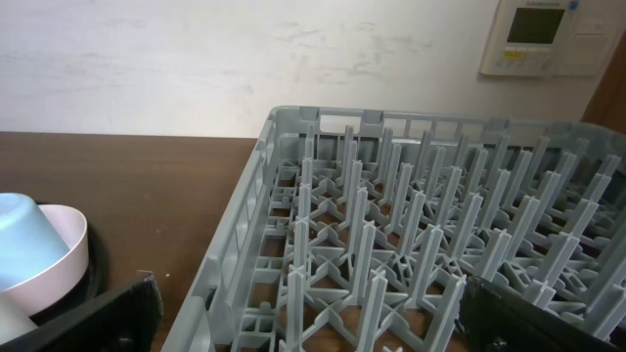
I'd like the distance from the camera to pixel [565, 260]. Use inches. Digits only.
11.1
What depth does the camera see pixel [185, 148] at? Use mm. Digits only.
575
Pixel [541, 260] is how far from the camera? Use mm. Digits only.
326
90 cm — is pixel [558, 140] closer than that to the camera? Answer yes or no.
Yes
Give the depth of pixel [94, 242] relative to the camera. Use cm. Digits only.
34.7
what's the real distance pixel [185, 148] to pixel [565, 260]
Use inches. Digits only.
21.9
